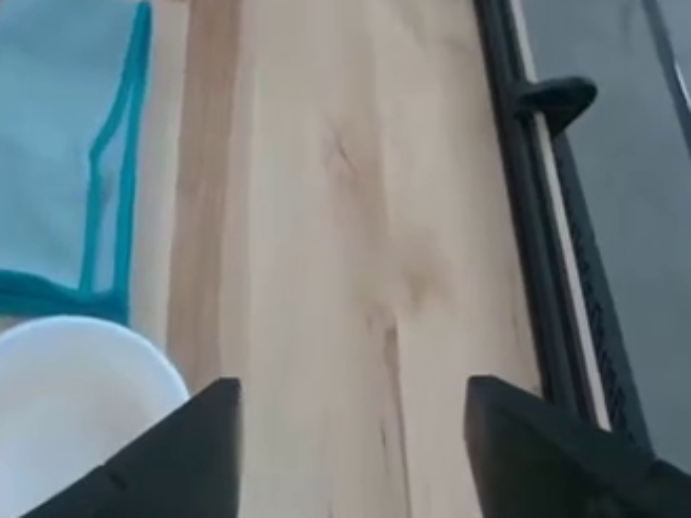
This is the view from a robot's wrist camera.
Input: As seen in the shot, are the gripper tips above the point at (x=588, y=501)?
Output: Yes.
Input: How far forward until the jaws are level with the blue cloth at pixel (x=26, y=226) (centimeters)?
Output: I'd say 22.2 cm.
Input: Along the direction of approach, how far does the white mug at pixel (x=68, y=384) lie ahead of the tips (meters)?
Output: 0.131 m forward.
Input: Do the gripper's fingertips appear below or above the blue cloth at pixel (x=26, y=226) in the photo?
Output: In the photo, the gripper's fingertips are below the blue cloth at pixel (x=26, y=226).
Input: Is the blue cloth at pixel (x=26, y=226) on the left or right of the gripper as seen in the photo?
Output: The answer is left.
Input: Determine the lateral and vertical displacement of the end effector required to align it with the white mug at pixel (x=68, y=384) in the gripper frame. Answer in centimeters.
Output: In the gripper's frame, pointing the fingers straight at the white mug at pixel (x=68, y=384) calls for a shift of 9.4 cm to the left and 7.0 cm down.
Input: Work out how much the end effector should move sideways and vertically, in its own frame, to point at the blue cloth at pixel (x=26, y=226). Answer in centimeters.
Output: Go 13.8 cm to the left and 3.4 cm down.
